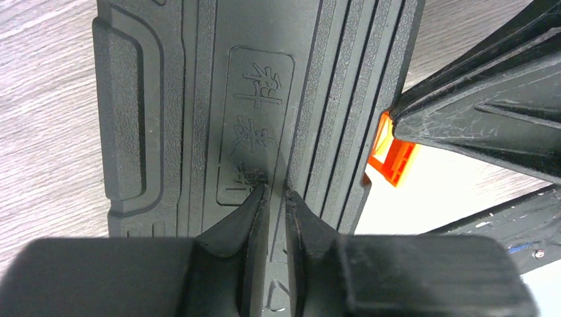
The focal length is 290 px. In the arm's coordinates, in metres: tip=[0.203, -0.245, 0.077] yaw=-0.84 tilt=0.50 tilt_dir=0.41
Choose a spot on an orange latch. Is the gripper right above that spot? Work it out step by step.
Orange latch: pixel (392, 154)
Where the gripper would land: (274, 194)
Gap right in the image: about 0.069 m
Gap up in the image: about 0.014 m
Image right, in the arm's axes = (cos(yaw), sin(yaw)) = (cos(-0.84), sin(-0.84)) = (0.667, -0.745)
Image up, in the arm's axes = (-sin(yaw), cos(yaw)) = (0.745, 0.667)
Move = gap right * image right + gap up * image up = 0.069 * (0.667, -0.745) + 0.014 * (0.745, 0.667) = (0.056, -0.042) m
Goal = tip + move = (0.203, -0.245) + (0.056, -0.042) = (0.259, -0.287) m
Distance to move = sqrt(0.056^2 + (-0.042)^2) = 0.070 m
Lined up (within 0.02 m)? 0.070 >= 0.02, so no
